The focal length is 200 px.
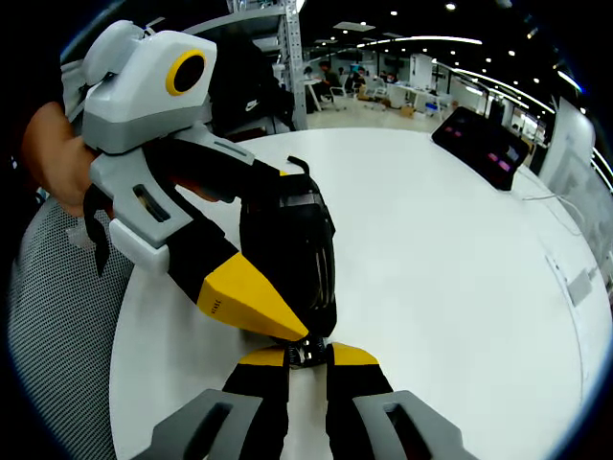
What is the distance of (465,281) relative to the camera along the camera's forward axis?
149 mm

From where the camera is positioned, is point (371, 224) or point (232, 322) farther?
point (371, 224)

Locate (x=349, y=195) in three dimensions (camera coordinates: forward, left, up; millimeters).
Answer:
(246, -50, 62)

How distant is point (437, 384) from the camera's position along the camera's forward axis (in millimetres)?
97

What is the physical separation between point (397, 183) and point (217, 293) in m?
0.27

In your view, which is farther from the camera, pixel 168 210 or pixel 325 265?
pixel 325 265

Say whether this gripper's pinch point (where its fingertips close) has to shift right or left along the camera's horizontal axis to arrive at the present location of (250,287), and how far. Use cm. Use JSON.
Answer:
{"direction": "left", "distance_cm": 3.0}

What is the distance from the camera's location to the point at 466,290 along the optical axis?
0.14 metres

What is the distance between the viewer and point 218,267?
0.08 meters

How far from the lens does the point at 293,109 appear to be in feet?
2.72

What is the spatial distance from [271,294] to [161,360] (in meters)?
0.14

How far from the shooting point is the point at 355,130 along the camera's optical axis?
1.414 feet

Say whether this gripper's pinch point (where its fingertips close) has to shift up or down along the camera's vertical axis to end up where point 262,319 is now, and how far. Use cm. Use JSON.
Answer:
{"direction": "up", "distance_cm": 2.8}

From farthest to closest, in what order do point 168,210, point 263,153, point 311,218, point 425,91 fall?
1. point 425,91
2. point 263,153
3. point 311,218
4. point 168,210

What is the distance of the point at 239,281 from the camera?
8.3 cm

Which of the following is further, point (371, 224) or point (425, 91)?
point (425, 91)

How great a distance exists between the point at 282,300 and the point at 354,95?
5.18 meters

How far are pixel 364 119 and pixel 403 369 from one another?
3.44 metres

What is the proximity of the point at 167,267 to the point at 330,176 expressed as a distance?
0.827 ft

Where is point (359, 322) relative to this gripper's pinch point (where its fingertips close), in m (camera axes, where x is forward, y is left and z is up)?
(0.015, -0.034, 0.003)

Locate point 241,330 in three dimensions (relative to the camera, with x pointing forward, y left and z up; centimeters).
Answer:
(14.1, 5.2, -6.6)

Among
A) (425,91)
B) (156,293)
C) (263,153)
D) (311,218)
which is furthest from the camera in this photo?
(425,91)

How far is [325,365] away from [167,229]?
0.12 meters

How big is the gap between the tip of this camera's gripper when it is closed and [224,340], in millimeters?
71

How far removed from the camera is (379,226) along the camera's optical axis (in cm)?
20.5

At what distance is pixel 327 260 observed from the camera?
0.10 meters

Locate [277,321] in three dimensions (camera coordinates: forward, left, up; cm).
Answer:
(8.6, 1.4, -3.5)
